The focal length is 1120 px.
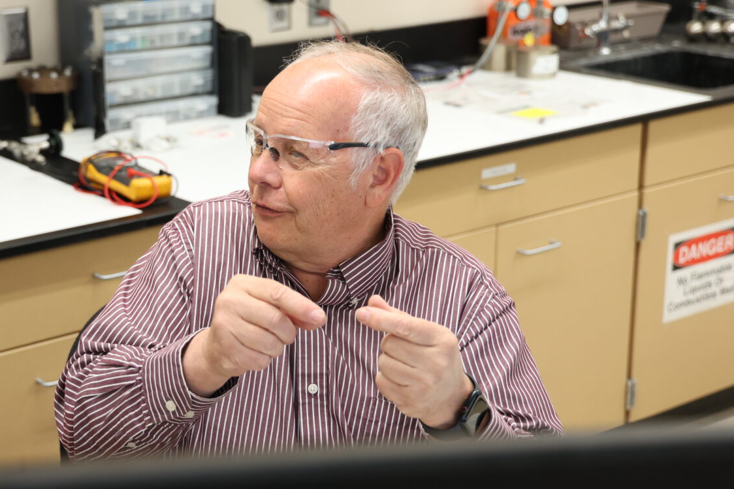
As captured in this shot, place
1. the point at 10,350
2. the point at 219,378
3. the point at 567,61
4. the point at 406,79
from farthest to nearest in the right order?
the point at 567,61 → the point at 10,350 → the point at 406,79 → the point at 219,378

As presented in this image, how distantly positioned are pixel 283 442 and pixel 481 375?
0.28m

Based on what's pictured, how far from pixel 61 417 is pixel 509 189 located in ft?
4.85

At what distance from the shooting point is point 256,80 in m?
3.16

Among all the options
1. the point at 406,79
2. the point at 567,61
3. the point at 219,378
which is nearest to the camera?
the point at 219,378

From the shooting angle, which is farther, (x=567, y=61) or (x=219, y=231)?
(x=567, y=61)

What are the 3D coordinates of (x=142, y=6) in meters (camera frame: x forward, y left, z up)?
(2.64, 0.54, 0.57)

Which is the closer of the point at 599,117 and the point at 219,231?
the point at 219,231

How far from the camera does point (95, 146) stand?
259cm

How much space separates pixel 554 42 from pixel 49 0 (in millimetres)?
1685

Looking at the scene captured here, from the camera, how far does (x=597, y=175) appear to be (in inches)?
115

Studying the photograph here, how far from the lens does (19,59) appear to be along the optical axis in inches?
106

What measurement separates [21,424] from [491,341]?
3.27ft

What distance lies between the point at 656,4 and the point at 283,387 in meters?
2.87

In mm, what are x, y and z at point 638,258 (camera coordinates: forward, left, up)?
(3078, -741, -39)

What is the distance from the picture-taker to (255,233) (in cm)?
160

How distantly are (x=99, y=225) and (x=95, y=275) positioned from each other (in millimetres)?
105

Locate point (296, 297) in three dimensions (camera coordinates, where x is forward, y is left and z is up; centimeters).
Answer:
(119, 8, -6)

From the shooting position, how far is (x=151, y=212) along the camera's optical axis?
6.95 feet

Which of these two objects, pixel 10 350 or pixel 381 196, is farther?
pixel 10 350

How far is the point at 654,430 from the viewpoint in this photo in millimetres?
465

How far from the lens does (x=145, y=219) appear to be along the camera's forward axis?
2.09 meters

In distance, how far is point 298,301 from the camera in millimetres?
1189
